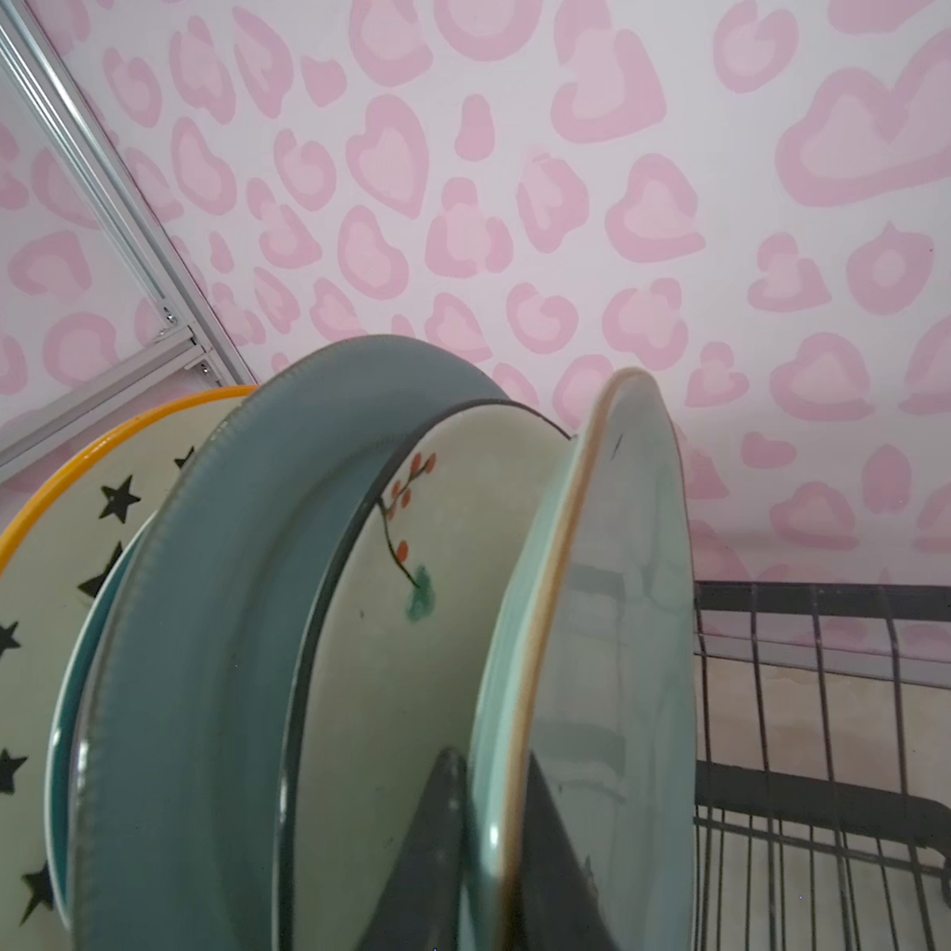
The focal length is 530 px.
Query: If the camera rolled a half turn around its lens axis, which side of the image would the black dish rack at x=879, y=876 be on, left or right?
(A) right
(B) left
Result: B
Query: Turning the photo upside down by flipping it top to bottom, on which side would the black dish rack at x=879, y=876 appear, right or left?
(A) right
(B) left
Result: A
